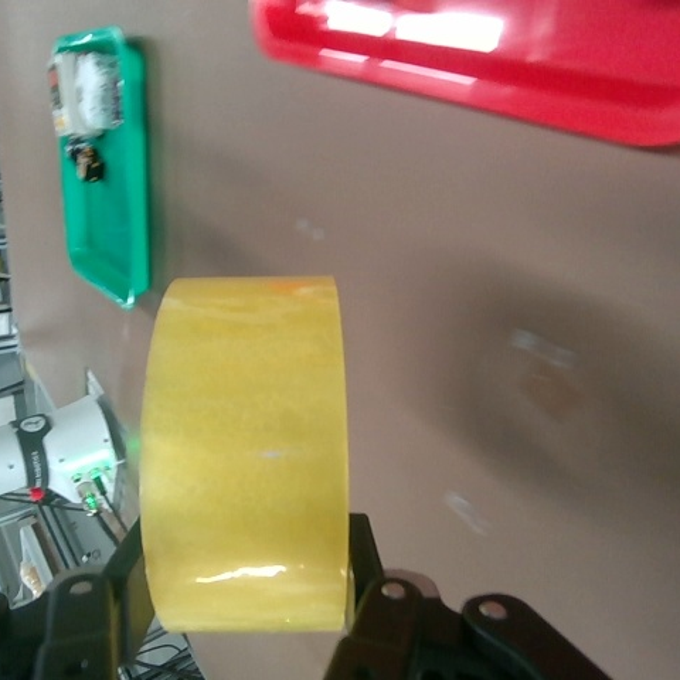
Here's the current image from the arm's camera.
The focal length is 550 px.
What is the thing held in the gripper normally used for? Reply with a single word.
Sealing

length the tape at (248, 454) please
about 9.4 centimetres

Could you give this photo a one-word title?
Grasped

Not the length, the width: how wide is the tape at (248, 454)?
about 4.7 centimetres

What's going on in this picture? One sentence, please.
A black gripper holds a wide roll of yellowish tape over a brown surface, with a red tray and a green tray holding a few small items nearby, and part of a white robot arm at the left.

